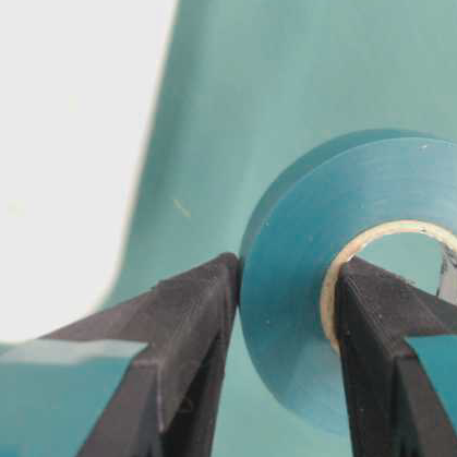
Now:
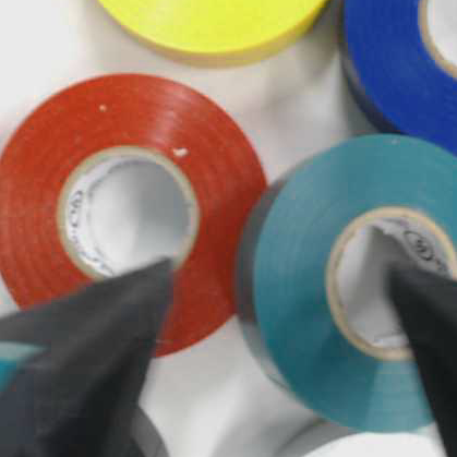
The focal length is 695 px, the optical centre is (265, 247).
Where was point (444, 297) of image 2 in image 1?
on the gripper
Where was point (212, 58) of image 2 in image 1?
out of view
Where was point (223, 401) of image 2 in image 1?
out of view
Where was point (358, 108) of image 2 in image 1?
out of view
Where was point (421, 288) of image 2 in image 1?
on the gripper
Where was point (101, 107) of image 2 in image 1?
out of view
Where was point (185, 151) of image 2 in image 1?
out of view
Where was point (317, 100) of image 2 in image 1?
out of view
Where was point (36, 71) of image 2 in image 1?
out of view
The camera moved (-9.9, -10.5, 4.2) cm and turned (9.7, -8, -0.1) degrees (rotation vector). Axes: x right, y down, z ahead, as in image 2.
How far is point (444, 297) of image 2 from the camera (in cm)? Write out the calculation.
Match in image 1: it moves with the camera, so can't triangulate
Depth ≈ 12.8 cm
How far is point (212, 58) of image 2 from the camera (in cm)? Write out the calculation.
Match in image 1: out of view, so can't triangulate
Depth ≈ 17.6 cm
